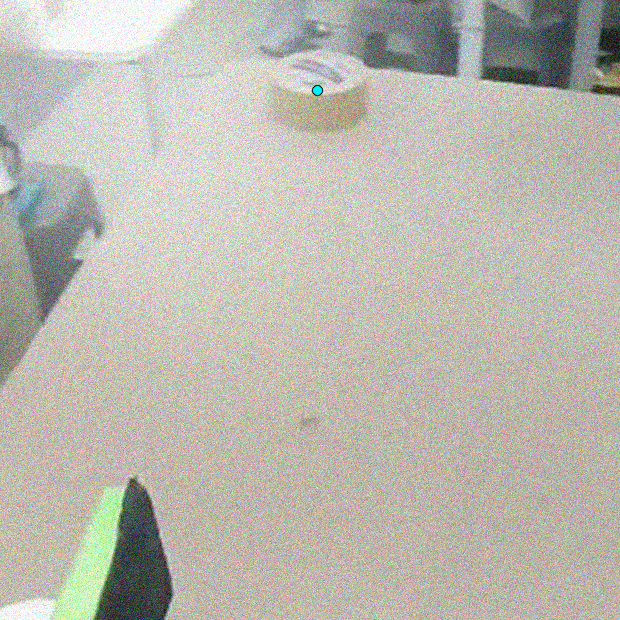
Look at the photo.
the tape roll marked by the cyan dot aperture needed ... 107 mm
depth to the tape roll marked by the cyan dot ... 969 mm
